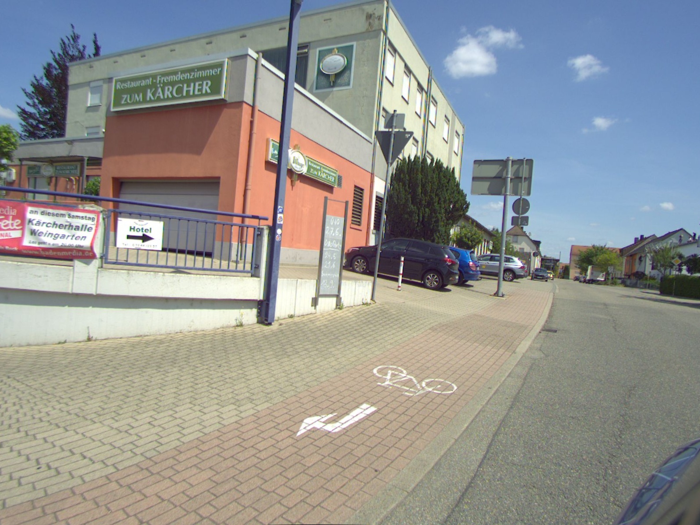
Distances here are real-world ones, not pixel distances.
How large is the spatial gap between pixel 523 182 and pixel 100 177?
14.2 m

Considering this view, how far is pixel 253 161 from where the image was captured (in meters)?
11.5

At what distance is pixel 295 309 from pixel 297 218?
6.60 m

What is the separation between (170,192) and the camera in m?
12.3

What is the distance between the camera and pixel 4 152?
72.8ft

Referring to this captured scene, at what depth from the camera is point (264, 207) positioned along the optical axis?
12075 millimetres

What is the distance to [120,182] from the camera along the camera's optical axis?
13471 millimetres

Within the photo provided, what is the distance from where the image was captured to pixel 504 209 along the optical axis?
1577cm

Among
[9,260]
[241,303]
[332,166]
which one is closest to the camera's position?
[9,260]

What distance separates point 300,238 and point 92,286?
851 centimetres

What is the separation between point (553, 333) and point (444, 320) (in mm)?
2569

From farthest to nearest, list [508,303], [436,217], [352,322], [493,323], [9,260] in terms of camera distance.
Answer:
[436,217] → [508,303] → [493,323] → [352,322] → [9,260]

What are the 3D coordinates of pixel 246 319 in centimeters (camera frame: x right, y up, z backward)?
(-167, -89, -689)

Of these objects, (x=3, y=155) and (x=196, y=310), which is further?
(x=3, y=155)

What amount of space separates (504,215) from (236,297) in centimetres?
1185

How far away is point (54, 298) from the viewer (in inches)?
222

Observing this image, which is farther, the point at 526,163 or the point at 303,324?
the point at 526,163

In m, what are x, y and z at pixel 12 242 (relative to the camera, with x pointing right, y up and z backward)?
(-4.52, 0.26, -5.50)

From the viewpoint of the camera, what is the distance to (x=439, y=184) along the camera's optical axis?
1924 cm

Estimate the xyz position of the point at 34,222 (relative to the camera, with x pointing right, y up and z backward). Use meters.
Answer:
(-4.22, 0.52, -5.52)

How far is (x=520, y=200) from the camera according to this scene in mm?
15742

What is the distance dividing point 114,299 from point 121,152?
28.5 feet

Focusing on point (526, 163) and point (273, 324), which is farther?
point (526, 163)
